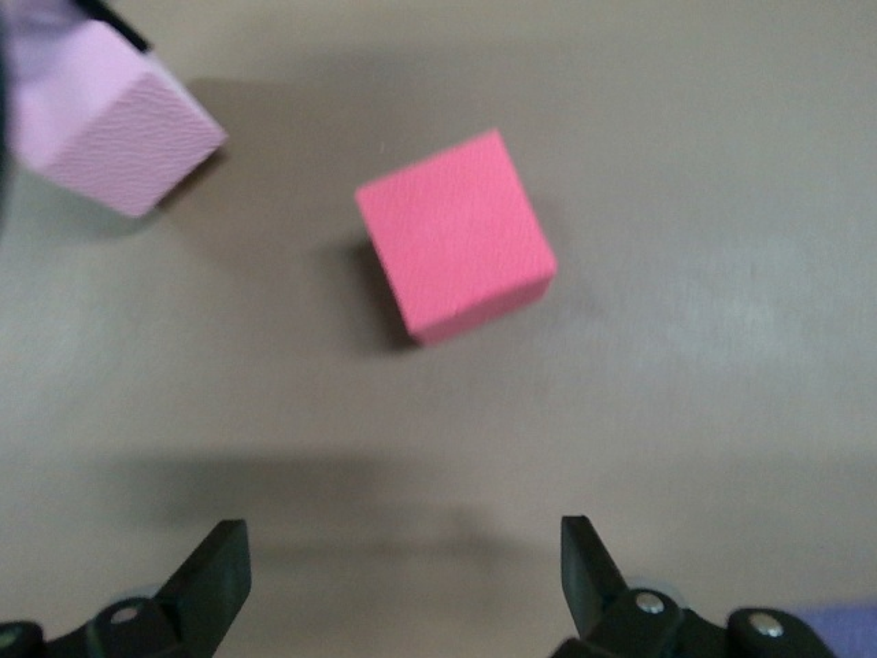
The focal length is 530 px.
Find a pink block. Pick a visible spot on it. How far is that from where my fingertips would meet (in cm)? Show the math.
Where the fingertips would meet: at (406, 524), depth: about 16.4 cm
Pink block: at (463, 252), depth: about 19.6 cm
Forward = object depth - fingertip depth = 19.6 - 16.4 = 3.2 cm
Right of the fingertips: about 1.9 cm
Down from the fingertips: about -8.9 cm
Straight-line distance = sqrt(forward^2 + right^2 + down^2) = sqrt(3.2^2 + 1.9^2 + (-8.9)^2) = 9.6 cm
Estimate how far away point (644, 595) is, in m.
0.106
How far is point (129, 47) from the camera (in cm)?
20.6
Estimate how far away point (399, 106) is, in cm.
27.1
